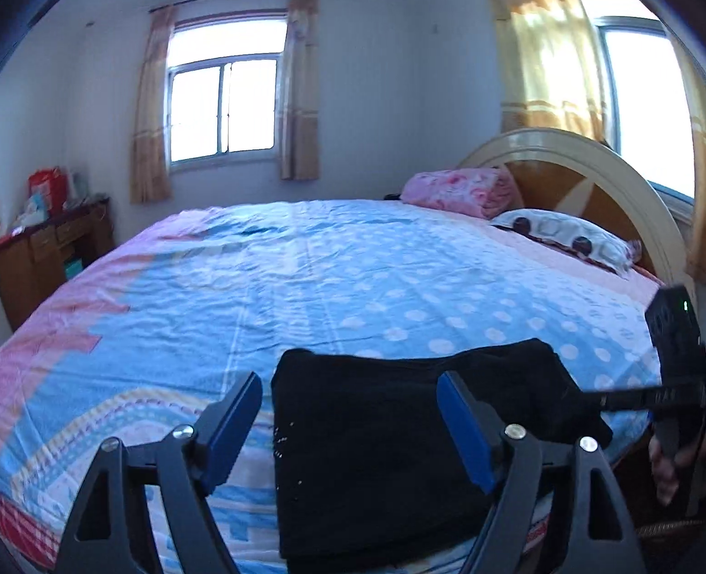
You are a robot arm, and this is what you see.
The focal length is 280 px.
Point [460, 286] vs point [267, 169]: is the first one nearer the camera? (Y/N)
Y
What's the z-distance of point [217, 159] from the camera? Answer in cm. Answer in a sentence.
The distance from the camera to point [217, 159] is 195.8 centimeters.
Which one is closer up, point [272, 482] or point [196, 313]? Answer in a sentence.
Looking at point [272, 482] and point [196, 313], the camera sits closer to point [272, 482].
